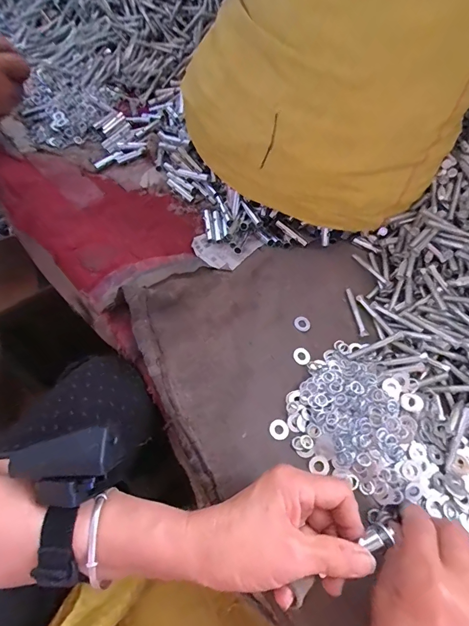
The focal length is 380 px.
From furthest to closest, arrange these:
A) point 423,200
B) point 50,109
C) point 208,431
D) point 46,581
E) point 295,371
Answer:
point 50,109, point 423,200, point 295,371, point 208,431, point 46,581

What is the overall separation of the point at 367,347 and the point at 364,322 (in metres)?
0.031

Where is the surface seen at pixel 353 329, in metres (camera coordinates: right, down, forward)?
(0.122, 0.017, 0.386)

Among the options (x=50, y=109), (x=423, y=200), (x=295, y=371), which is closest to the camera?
(x=295, y=371)

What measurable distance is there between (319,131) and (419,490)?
13.22 inches

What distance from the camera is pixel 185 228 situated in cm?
46.2

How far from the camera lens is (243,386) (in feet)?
1.139

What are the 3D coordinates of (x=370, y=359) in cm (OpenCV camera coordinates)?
(13.3, 4.5, 36.5)

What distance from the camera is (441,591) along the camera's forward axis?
22.0cm

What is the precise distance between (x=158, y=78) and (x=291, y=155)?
1.152 ft

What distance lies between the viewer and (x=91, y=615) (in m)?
0.327

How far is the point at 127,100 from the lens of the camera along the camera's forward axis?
595mm

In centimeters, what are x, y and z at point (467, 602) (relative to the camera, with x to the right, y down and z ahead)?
(13.7, 17.0, 22.0)

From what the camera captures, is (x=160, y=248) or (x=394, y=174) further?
(x=160, y=248)

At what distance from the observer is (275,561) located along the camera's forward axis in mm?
223

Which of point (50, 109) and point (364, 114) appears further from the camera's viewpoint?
point (50, 109)

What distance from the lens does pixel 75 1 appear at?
2.385 feet

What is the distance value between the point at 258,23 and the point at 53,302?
41.2cm

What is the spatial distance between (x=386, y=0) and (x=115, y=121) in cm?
38.1

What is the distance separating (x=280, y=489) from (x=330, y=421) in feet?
0.330

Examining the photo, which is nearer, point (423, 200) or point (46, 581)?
point (46, 581)

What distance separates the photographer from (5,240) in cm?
54.9

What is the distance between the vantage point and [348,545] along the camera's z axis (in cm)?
24.6
